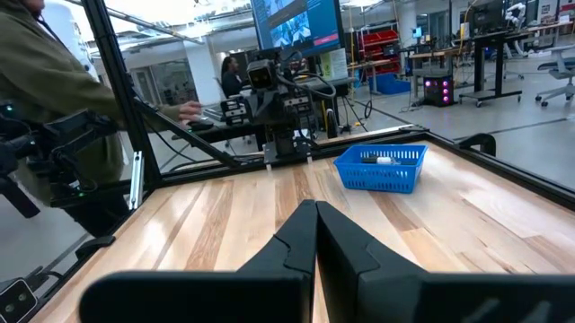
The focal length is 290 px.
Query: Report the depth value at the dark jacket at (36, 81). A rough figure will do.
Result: The depth of the dark jacket at (36, 81) is 725 millimetres.
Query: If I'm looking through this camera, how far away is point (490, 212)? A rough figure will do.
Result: As far as I can tell, point (490, 212) is 413 millimetres from the camera.
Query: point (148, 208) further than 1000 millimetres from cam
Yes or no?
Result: no
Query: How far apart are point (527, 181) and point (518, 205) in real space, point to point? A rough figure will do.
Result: In the real scene, point (527, 181) and point (518, 205) are separated by 68 millimetres, point to point.
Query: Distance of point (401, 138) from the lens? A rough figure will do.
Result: The image puts point (401, 138) at a depth of 759 millimetres.
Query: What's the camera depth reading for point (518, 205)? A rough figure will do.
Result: Measured from the camera, point (518, 205) is 418 millimetres away.
